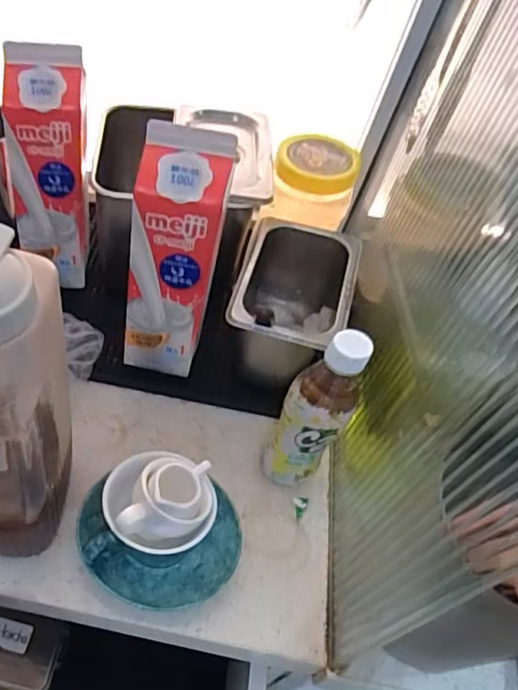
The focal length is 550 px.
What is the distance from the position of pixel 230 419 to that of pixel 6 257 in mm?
328

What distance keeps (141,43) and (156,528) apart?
1.529 ft

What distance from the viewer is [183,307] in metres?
0.53

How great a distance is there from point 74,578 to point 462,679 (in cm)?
33.0

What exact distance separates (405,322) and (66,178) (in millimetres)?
342

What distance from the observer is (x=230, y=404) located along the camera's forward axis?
0.59m

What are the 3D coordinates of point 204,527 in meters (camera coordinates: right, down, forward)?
(-0.045, 0.151, 0.424)

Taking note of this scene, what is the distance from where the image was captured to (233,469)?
0.54 meters

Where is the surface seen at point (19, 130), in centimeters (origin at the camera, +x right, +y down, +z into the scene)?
(-22.6, -18.8, 52.0)

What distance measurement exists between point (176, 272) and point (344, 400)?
0.18 m

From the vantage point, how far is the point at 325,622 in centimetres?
45.6

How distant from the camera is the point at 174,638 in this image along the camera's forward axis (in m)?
0.43

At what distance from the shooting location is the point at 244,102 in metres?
0.71

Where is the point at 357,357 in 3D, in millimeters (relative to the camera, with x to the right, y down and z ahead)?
(64, 19, 441)

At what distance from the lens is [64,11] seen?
571 millimetres

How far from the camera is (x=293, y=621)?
45.1 cm

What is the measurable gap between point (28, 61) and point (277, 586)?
1.688 feet

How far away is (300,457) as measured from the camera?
509 millimetres
